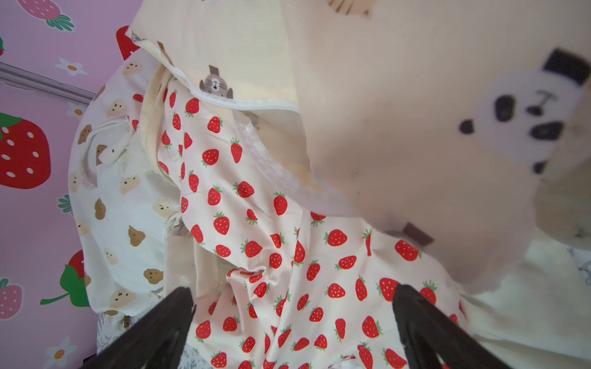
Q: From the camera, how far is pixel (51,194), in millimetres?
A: Looks like 560 mm.
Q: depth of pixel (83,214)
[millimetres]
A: Close to 363 mm.
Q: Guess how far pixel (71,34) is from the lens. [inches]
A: 19 in from the camera.
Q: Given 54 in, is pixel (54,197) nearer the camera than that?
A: yes
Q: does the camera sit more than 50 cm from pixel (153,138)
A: no
